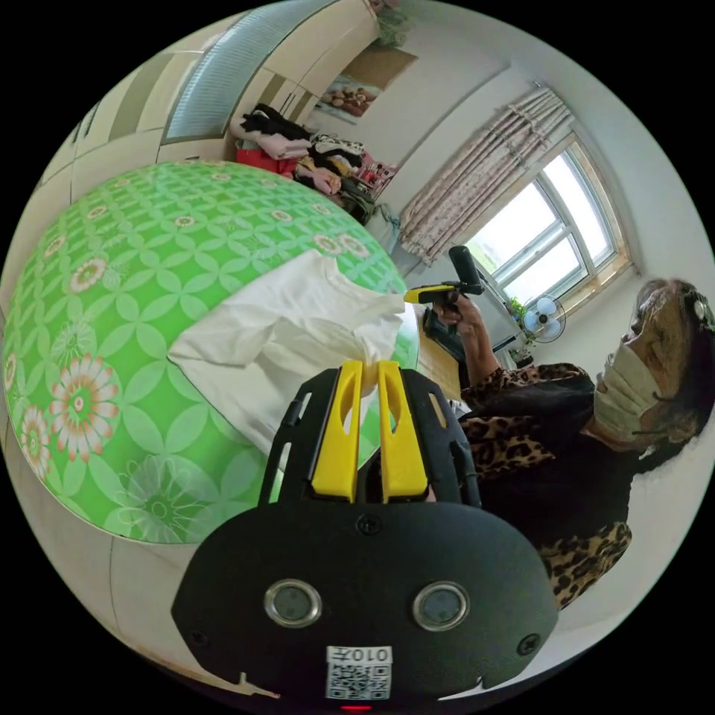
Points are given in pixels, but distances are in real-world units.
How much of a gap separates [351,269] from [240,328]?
0.374 metres

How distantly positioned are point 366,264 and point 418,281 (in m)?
1.853

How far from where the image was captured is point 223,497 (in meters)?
0.170

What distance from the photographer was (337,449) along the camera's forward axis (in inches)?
2.90

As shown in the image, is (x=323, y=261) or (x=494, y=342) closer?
(x=323, y=261)

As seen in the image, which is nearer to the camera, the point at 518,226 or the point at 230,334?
the point at 230,334

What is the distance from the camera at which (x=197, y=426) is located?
19.0cm

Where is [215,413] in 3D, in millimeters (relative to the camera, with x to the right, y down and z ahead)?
(-170, 58, 209)

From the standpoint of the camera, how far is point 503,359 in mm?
2606

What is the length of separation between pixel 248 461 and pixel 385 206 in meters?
2.249

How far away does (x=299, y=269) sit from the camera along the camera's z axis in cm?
39.9

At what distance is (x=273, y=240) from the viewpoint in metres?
0.419

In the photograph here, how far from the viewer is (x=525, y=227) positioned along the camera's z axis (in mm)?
1710

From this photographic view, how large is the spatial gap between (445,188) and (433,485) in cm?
215.9

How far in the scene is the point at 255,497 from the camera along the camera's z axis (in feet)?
0.624

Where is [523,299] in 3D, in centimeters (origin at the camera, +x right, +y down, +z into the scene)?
(231.1, -90.6, 231.2)

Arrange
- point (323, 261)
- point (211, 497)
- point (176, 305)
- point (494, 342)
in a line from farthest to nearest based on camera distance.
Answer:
point (494, 342), point (323, 261), point (176, 305), point (211, 497)

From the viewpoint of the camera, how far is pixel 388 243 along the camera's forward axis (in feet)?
5.663

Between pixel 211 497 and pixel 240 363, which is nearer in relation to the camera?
pixel 211 497

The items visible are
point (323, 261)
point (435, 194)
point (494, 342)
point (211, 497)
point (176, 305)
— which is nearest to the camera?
point (211, 497)

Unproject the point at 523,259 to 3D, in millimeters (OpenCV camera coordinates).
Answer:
(2109, -1341, 1975)

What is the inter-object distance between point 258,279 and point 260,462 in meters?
0.298

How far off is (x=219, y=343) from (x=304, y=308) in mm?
161
